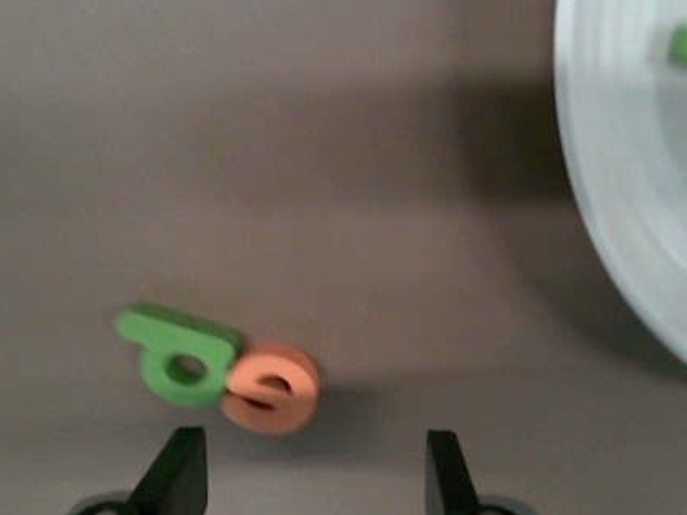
Question: Should the hand be moved left or right to match up with the beige plate seen at column 645, row 250?
Answer: right

Question: vertical offset, wrist-cam image, gripper line to the beige plate seen at column 645, row 250
A rough figure will do.
Answer: up: 6 centimetres

Question: Can you tell how far the beige plate seen at column 645, row 250 is from the camera? A rough figure will do.
Answer: 15 centimetres

